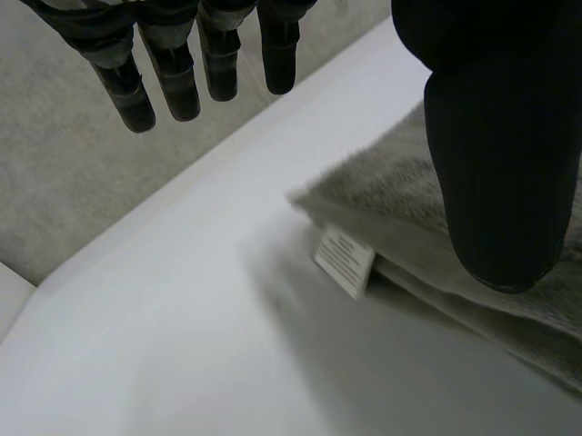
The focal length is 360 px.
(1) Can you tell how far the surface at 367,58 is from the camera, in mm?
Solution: 595
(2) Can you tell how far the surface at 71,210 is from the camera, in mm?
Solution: 649
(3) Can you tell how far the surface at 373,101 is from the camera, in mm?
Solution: 474
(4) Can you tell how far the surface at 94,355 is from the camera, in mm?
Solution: 350
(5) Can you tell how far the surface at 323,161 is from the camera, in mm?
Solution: 418
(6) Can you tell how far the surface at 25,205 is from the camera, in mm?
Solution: 625
